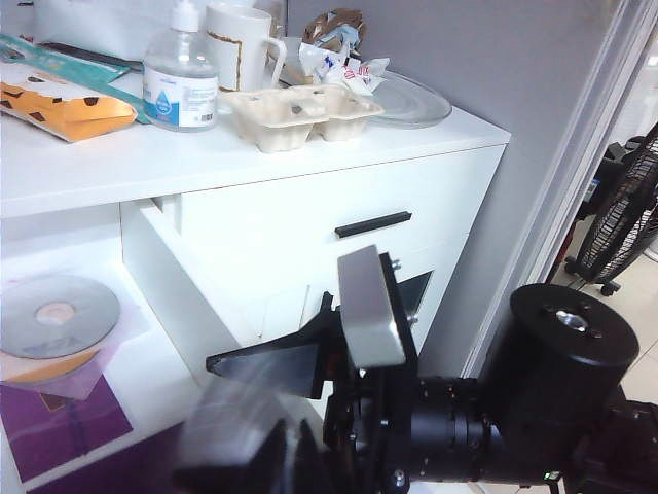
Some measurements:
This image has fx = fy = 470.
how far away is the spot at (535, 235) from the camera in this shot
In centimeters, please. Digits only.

85.2

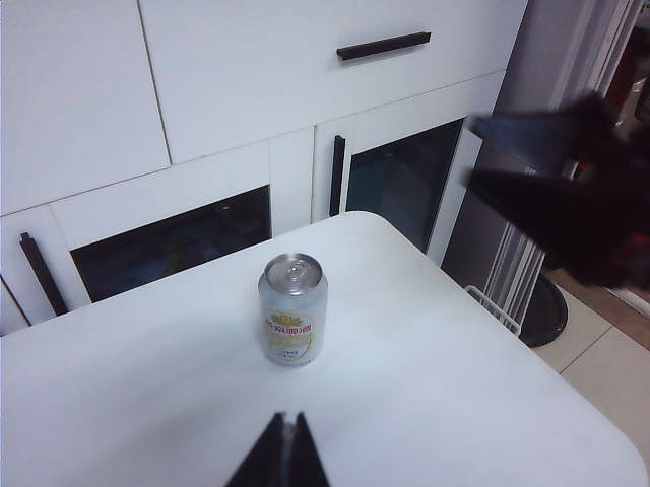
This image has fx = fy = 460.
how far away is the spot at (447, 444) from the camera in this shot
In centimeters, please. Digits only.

43.7

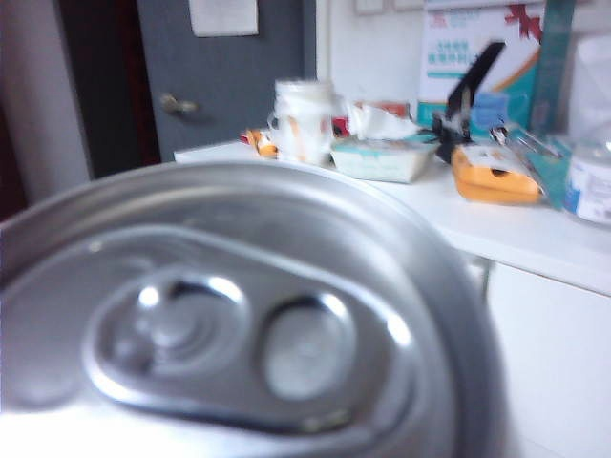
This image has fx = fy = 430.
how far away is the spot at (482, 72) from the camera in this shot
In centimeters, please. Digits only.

67.4

